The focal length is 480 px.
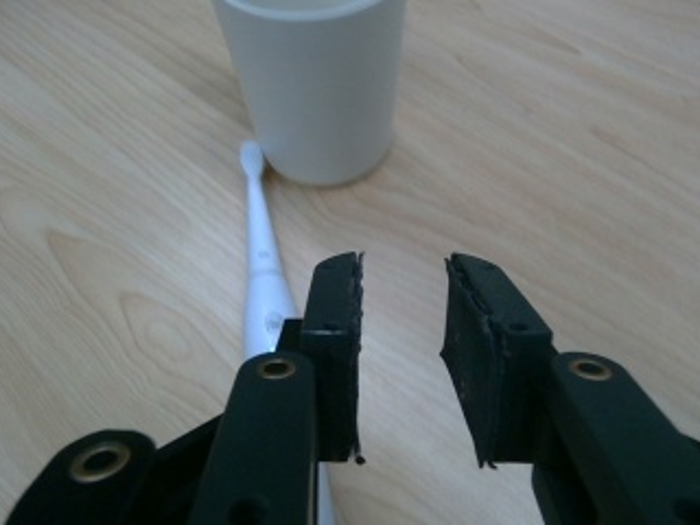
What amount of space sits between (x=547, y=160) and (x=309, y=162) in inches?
4.88

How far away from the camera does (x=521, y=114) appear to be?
0.261 meters

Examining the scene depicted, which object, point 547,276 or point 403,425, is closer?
point 403,425

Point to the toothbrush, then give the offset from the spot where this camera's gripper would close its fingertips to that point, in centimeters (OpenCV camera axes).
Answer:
[263, 272], offset (-4.9, -0.2, 9.4)

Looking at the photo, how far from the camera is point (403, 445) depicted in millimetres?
181

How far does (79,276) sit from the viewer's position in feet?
0.730

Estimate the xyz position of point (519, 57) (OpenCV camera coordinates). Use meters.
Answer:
(0.103, -0.124, 0.285)

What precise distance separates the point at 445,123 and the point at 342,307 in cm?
20.2

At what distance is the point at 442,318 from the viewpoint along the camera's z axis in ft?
0.673

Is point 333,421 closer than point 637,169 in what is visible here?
Yes

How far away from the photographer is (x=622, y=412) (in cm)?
6.0

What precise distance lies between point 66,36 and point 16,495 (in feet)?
0.897

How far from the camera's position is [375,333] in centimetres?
20.3

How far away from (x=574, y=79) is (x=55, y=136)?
0.297 meters

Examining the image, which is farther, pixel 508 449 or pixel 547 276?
pixel 547 276

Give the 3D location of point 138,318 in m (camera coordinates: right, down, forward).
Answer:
(-0.093, 0.025, 0.211)

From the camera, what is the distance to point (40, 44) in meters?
0.306

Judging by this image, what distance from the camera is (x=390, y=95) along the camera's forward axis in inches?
8.20

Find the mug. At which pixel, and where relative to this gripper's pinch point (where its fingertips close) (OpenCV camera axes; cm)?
(311, 84), offset (-2.6, -7.5, 7.0)
